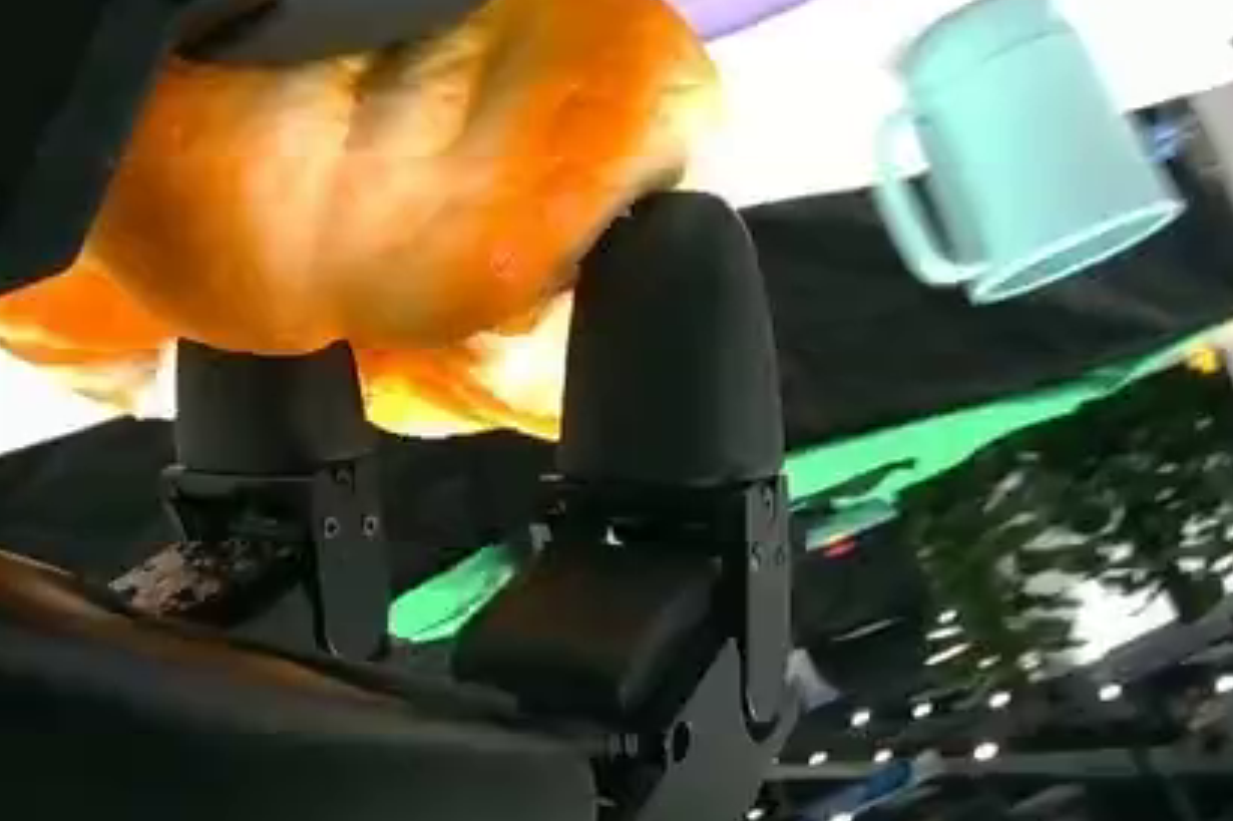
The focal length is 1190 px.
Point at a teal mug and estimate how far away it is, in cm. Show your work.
Position in the image: (1051, 187)
Edges: (887, 228), (1105, 90)
Size in the image = √((1105 − 887)² + (228 − 90)²) = 258 px
Actual size ≈ 8.7 cm
Depth = focal length × actual size / size in the image = 1190 × 8.7 / 258 = 40.1 cm
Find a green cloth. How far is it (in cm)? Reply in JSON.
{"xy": [825, 461], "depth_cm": 94.0}
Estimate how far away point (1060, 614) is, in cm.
417.8
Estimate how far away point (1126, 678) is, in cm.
463.5
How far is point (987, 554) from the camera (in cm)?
420.7
